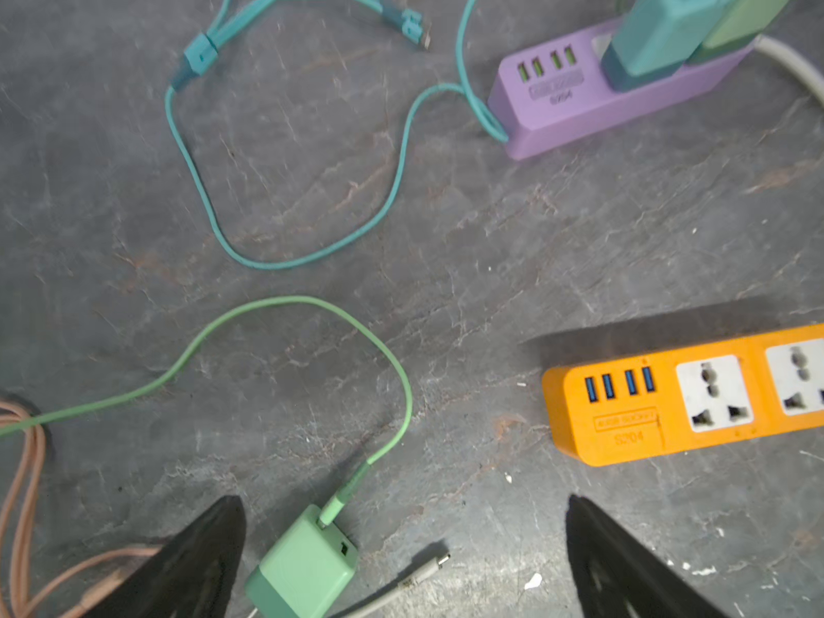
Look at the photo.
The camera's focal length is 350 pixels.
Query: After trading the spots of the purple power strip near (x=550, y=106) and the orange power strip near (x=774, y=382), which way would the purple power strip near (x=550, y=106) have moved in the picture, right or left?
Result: right
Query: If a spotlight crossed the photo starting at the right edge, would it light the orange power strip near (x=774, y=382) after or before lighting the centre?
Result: before
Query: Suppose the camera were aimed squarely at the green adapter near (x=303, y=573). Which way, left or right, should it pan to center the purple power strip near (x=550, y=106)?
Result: right
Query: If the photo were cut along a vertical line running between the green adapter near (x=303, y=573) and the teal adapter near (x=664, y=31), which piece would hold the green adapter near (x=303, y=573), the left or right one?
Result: left
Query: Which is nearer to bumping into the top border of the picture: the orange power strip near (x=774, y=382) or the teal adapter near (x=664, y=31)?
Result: the teal adapter
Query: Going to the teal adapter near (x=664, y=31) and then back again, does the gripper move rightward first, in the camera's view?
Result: yes
